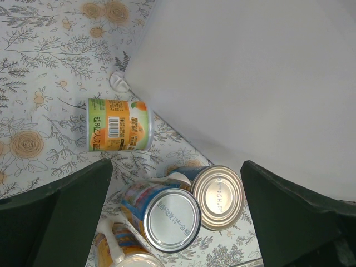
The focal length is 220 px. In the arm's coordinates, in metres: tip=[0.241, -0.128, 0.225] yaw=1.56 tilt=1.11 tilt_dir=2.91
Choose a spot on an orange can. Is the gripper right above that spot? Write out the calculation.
Orange can: at (119, 125)
Spot straight below the gripper: (120, 170)
Gap right in the image ~ -0.017 m
Gap up in the image ~ 0.056 m
Image right, in the arm's axes = (cos(yaw), sin(yaw)) = (cos(1.56), sin(1.56)) = (0.011, 1.000)
Image up, in the arm's axes = (-sin(yaw), cos(yaw)) = (-1.000, 0.011)
Move = gap right * image right + gap up * image up = -0.017 * (0.011, 1.000) + 0.056 * (-1.000, 0.011) = (-0.056, -0.016) m
Goal = tip + move = (0.241, -0.128) + (-0.056, -0.016) = (0.185, -0.144) m
Length of the move = sqrt((-0.056)**2 + (-0.016)**2) = 0.058 m
Lined up (within 0.02 m)? 0.058 >= 0.02, so no
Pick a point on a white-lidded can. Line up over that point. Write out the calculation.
White-lidded can: at (127, 256)
Spot straight below the gripper: (120, 170)
Gap right in the image ~ -0.013 m, after correcting for the viewing angle (in raw pixels, the point is right of the landing spot)
Gap up in the image ~ -0.083 m
Image right, in the arm's axes = (cos(yaw), sin(yaw)) = (cos(1.56), sin(1.56)) = (0.011, 1.000)
Image up, in the arm's axes = (-sin(yaw), cos(yaw)) = (-1.000, 0.011)
Move = gap right * image right + gap up * image up = -0.013 * (0.011, 1.000) + (-0.083) * (-1.000, 0.011) = (0.083, -0.014) m
Goal = tip + move = (0.241, -0.128) + (0.083, -0.014) = (0.324, -0.142) m
Length of the move = sqrt(0.083**2 + (-0.014)**2) = 0.084 m
Lined up before moving (within 0.02 m)? 0.084 >= 0.02, so no
